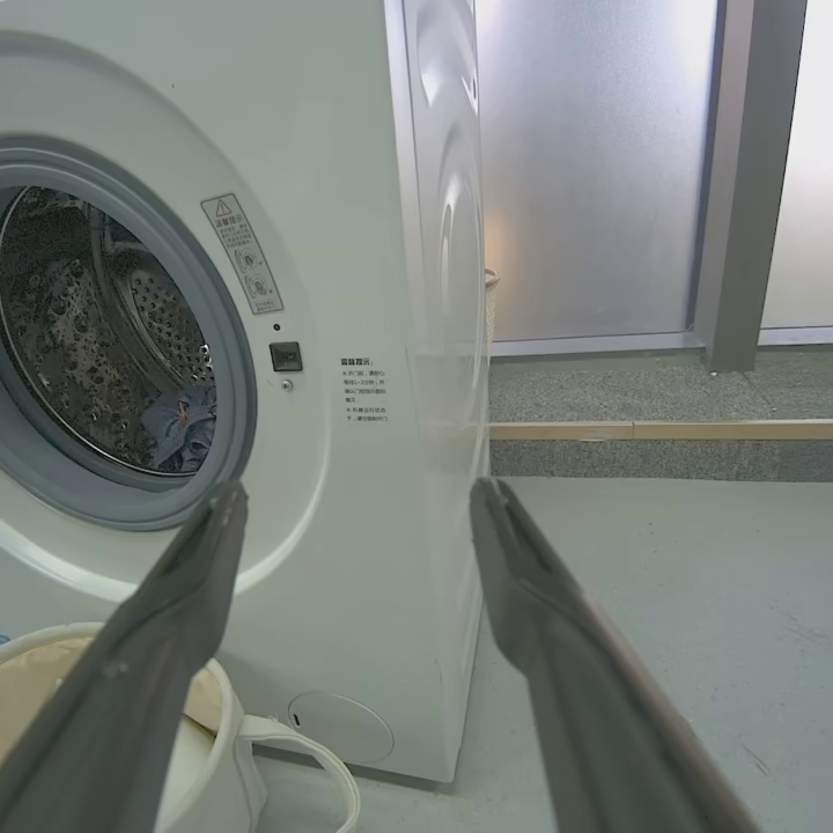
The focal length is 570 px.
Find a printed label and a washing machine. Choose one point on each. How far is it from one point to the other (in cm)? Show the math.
Printed label: pixel (225, 212), depth ~ 38.8 cm
Washing machine: pixel (157, 362), depth ~ 88.5 cm
Gap in the image plane ~ 22.6 cm
Depth gap = 88.5 - 38.8 = 49.7 cm
Straight-line distance = sqrt(gap in the image plane**2 + depth gap**2) = sqrt(22.6**2 + 49.7**2) = 54.6 cm
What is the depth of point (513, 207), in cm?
121.5
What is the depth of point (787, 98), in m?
0.936
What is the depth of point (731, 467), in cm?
100.8
